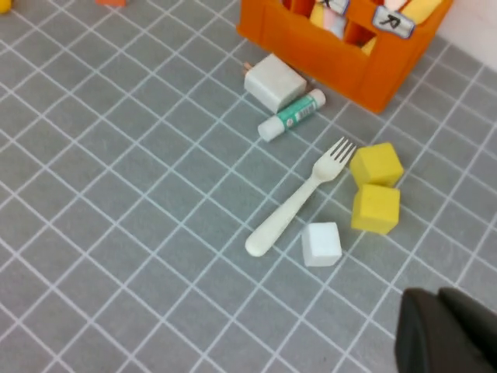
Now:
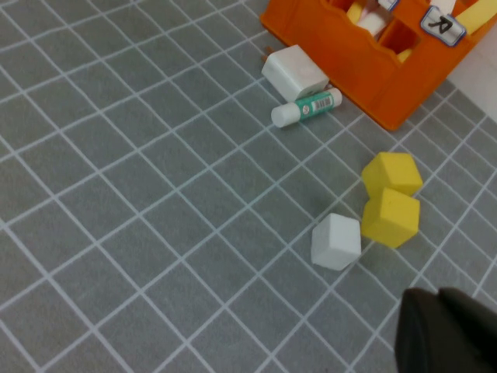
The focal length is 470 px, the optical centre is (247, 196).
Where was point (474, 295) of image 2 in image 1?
[468, 265]
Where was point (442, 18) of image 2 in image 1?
[389, 16]
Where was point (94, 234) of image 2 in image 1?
[120, 279]
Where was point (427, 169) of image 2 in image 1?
[417, 143]
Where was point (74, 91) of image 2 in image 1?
[85, 154]
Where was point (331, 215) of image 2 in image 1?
[310, 225]
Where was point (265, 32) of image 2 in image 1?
[245, 40]
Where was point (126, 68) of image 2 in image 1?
[124, 120]
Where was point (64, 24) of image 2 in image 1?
[65, 91]
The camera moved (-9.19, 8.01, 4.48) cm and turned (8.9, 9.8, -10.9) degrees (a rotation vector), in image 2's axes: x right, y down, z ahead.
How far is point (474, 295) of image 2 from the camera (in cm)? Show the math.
In image 1: (468, 265)
Lens distortion: small
With the camera's turn undone = (468, 265) rotated by (-8.9, -9.8, 10.9) degrees = (360, 368)
Shift in x = 360 - 474 = -114 px
Pixels from centre = 360 - 247 = 113 px
Depth = (focal length * move right - pixels from centre * move ahead) / shift = (470 * (-9.19) - 113 * 4.48) / (-114) = (-4319.3 - 506.24) / (-114) = -4825.54 / (-114) = 42.3 cm
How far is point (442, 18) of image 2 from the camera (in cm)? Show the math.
In image 1: (389, 16)
Lens distortion: small
With the camera's turn undone = (389, 16) rotated by (-8.9, -9.8, 10.9) degrees = (323, 121)
Shift in x = 323 - 442 = -119 px
Pixels from centre = 323 - 247 = 76 px
Depth = (focal length * move right - pixels from centre * move ahead) / shift = (470 * (-9.19) - 76 * 4.48) / (-119) = (-4319.3 - 340.48) / (-119) = -4659.78 / (-119) = 39.2 cm
